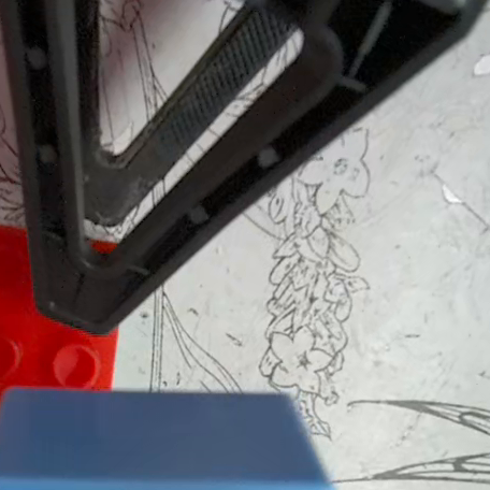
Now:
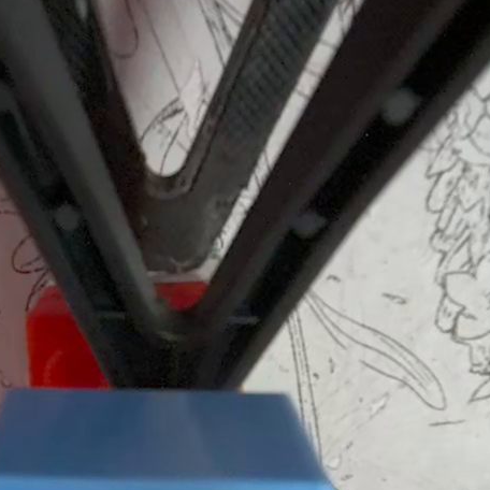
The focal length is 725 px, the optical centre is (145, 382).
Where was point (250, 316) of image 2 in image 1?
[131, 266]
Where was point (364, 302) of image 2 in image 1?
[212, 336]
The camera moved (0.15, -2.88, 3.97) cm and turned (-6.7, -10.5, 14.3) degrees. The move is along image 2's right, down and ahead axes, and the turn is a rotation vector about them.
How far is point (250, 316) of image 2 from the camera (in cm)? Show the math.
Match in image 1: (131, 266)
Lens distortion: small, but non-square pixels can throw off triangulation
Estimated depth ≈ 8.7 cm
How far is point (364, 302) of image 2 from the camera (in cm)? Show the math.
Match in image 1: (212, 336)
Lens distortion: small
Corrected for the turn = (212, 336) rotated by (6.7, 10.5, -14.3) degrees = (326, 214)
Parallax in y = 214 - 302 = -88 px
Pixels from centre = 214 - 382 = -168 px
Depth = (focal length × move down - pixels from centre × move ahead) / parallax = (725 × (-2.88) - (-168) × 3.97) / (-88) = (-2088 - (-666.96)) / (-88) = -1421.04 / (-88) = 16.1 cm
